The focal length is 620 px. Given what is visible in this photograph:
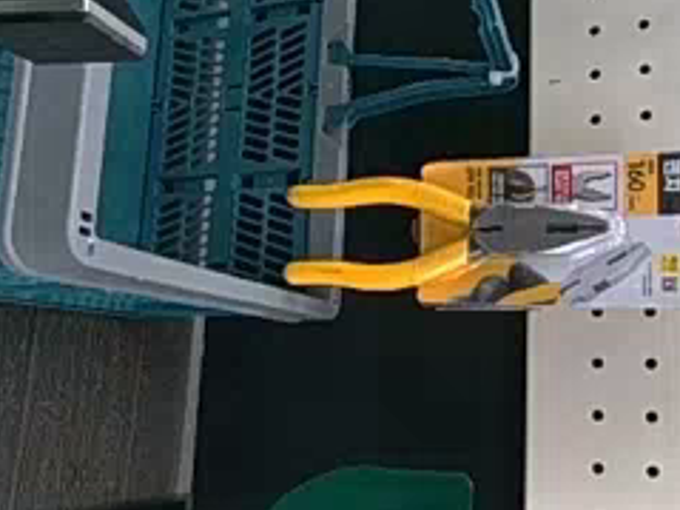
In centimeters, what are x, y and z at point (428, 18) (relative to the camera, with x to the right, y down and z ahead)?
(6.6, -17.3, 45.5)

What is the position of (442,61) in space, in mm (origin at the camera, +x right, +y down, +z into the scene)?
(61, -114, 363)

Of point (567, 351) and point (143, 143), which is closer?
point (567, 351)

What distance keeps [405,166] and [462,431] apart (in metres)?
0.188

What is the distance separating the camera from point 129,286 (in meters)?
0.258

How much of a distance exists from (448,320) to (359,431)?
9.9 cm

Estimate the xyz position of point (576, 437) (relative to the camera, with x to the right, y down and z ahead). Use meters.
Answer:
(0.133, 0.104, 0.330)

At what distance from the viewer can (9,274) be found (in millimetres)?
290

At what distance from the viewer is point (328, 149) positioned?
0.414 metres

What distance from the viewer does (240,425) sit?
472 millimetres

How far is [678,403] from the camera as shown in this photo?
30.9cm

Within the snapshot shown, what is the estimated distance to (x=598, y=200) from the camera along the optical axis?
26.9 centimetres

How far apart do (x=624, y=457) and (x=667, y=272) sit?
123mm

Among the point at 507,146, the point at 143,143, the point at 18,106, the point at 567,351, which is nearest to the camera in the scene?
the point at 18,106

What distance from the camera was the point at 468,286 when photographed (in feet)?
0.942

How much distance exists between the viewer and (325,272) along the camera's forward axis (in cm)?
30.0

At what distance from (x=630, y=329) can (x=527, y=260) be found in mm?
101

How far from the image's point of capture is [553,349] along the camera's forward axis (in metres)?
0.344

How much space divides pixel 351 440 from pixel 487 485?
10.1 cm

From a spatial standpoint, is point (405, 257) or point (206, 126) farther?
point (206, 126)

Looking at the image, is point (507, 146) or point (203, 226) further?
point (203, 226)

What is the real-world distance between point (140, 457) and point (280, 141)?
244 millimetres

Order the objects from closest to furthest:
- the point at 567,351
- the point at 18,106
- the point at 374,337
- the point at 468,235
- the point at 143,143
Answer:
1. the point at 18,106
2. the point at 468,235
3. the point at 567,351
4. the point at 374,337
5. the point at 143,143
